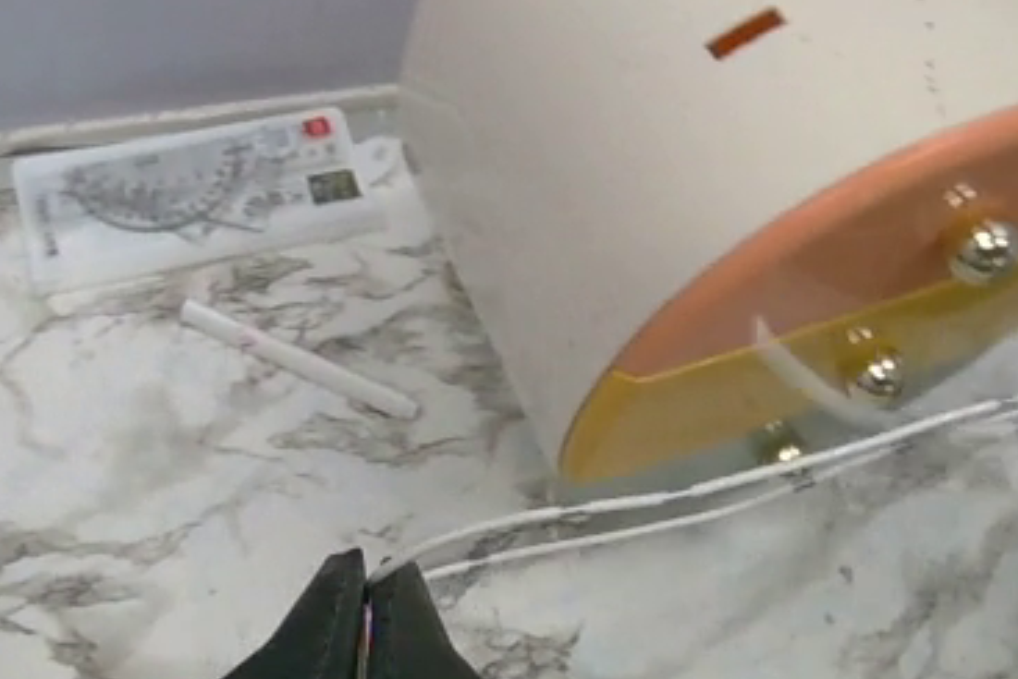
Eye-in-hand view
The flat packet is where the cream drum has to end up. Which way does it move, left or right?
=> left
From where the camera sits, is the flat packet closer or farther than the cream drum?
=> farther
